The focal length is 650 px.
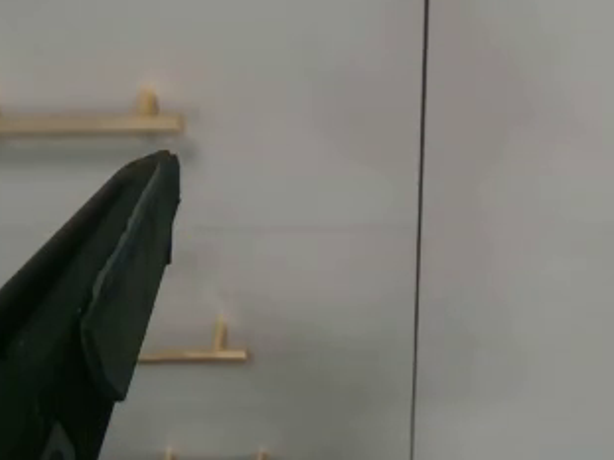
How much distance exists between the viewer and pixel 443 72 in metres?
0.339

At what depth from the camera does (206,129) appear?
1.254 ft

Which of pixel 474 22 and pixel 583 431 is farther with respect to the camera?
pixel 583 431

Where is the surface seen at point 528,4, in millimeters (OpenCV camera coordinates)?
(109, -111, 303)

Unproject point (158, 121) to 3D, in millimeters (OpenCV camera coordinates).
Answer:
(-79, -58, 352)

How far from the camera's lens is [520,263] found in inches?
18.38

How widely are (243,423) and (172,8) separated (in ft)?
1.572

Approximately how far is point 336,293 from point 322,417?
0.725 ft

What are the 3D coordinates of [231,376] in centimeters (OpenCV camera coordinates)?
(-6.7, 13.2, 61.0)

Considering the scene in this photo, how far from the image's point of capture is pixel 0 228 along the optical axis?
462 millimetres

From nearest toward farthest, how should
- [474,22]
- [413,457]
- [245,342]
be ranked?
1. [474,22]
2. [245,342]
3. [413,457]

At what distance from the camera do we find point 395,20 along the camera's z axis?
0.317m

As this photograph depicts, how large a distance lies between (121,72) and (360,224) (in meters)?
0.179

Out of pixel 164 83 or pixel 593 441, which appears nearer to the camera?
pixel 164 83

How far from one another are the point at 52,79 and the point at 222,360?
0.949 ft

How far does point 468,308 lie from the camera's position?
1.691 feet

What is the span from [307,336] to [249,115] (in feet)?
0.791

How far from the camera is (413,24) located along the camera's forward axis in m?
0.318

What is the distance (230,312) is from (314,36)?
26.7 centimetres

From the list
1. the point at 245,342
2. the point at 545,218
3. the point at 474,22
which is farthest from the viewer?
the point at 245,342

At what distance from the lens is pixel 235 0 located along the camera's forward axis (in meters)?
0.315

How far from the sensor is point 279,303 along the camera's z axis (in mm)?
517

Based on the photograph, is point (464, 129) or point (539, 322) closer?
point (464, 129)
